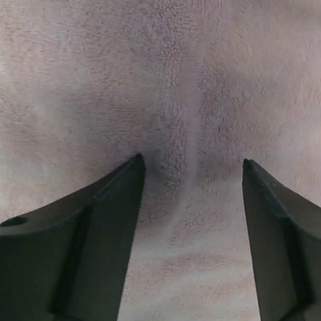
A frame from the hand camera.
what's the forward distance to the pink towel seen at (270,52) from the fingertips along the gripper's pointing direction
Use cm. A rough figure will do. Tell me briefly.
Approx. 4 centimeters.
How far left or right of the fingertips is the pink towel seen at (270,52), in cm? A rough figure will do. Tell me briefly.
My estimate is 4 centimeters to the right.
